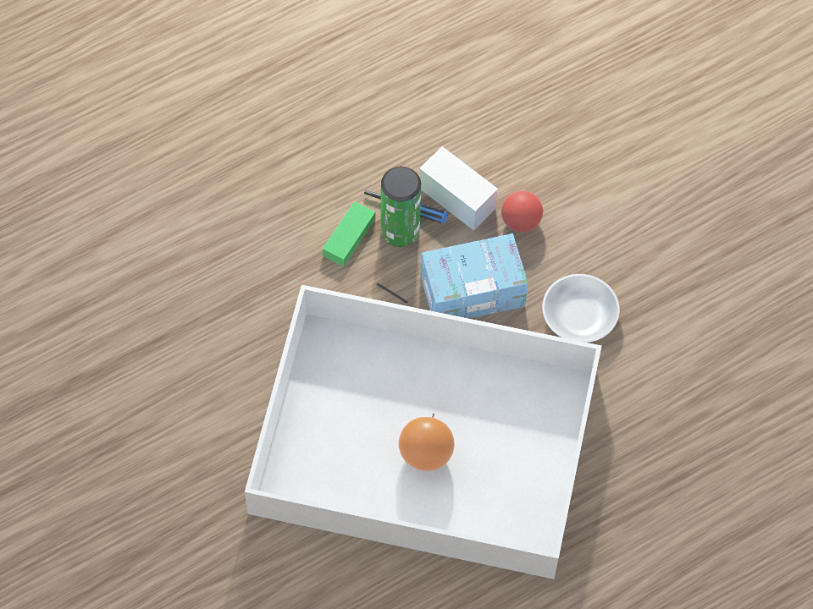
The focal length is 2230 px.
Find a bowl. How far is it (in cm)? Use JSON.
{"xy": [581, 308], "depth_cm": 299.6}
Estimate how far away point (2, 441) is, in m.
2.902
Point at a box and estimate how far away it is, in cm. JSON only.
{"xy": [475, 277], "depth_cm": 294.3}
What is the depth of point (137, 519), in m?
2.855
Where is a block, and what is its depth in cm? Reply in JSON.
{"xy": [349, 233], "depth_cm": 302.4}
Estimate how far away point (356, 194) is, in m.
3.076
